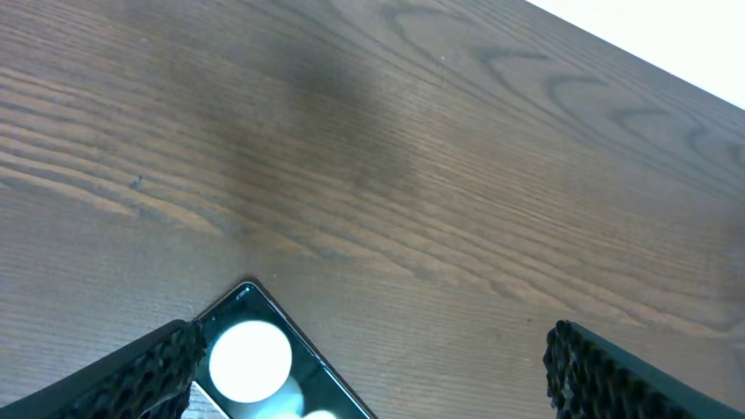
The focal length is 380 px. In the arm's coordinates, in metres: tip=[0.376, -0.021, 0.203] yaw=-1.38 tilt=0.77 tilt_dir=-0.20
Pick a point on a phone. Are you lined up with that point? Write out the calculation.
Phone: pixel (268, 378)
Spot straight below the gripper: (276, 316)
Gap right in the image: about -0.003 m
Gap up in the image: about -0.044 m
Image right, in the arm's axes = (cos(yaw), sin(yaw)) = (cos(-1.38), sin(-1.38)) = (0.190, -0.982)
Image up, in the arm's axes = (-sin(yaw), cos(yaw)) = (0.982, 0.190)
Move = gap right * image right + gap up * image up = -0.003 * (0.190, -0.982) + (-0.044) * (0.982, 0.190) = (-0.044, -0.005) m
New position = tip + move = (0.376, -0.021) + (-0.044, -0.005) = (0.332, -0.026) m
Length of the move = sqrt((-0.044)^2 + (-0.005)^2) = 0.044 m
Lined up (within 0.02 m)? 0.044 >= 0.02, so no
